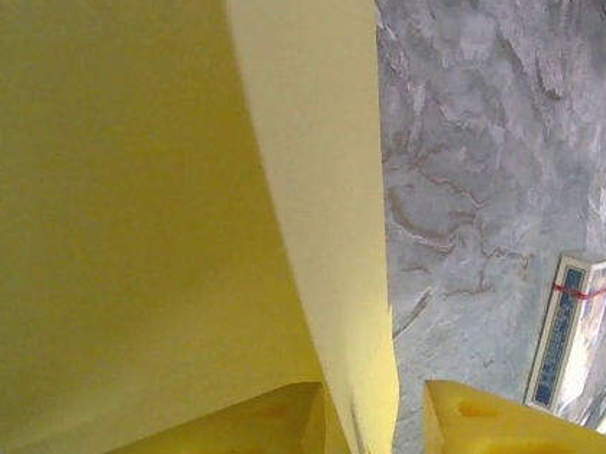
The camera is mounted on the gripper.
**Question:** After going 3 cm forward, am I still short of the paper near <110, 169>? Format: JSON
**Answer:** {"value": false}

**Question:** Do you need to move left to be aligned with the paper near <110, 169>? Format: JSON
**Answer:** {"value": true}

